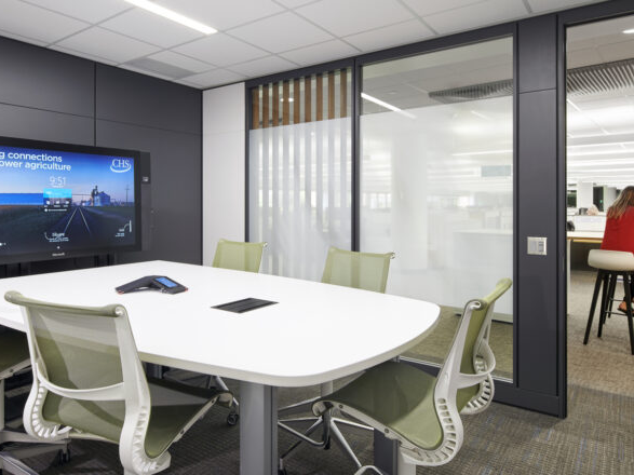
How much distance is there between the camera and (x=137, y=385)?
131cm

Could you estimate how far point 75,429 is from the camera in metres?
1.49

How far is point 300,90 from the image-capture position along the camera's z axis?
4482 mm

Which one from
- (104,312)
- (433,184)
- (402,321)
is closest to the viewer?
(104,312)

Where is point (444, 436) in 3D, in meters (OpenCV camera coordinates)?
(0.40, 0.63, 1.47)

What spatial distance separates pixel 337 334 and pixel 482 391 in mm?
641

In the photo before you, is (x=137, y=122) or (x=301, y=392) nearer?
(x=301, y=392)

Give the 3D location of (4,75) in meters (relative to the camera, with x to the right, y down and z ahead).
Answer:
(-2.45, -1.28, 3.39)

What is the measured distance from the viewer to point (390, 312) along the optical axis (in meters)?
2.04

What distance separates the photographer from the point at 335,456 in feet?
8.35

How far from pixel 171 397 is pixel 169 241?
323 centimetres

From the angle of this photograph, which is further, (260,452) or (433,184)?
(433,184)

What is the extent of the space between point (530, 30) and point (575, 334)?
3.41 m

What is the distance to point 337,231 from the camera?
427 cm

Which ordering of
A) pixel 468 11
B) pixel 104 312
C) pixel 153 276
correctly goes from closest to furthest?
1. pixel 104 312
2. pixel 153 276
3. pixel 468 11

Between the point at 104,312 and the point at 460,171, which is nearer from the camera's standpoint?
the point at 104,312

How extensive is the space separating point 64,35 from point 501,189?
3.53m

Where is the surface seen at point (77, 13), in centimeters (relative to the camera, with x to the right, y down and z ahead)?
(-165, -154, 301)

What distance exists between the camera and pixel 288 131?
4.50 m

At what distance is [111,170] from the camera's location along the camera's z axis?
3.82 m

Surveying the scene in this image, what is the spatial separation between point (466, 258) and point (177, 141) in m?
3.13

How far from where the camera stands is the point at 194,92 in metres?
5.00

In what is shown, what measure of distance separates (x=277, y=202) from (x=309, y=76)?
126cm
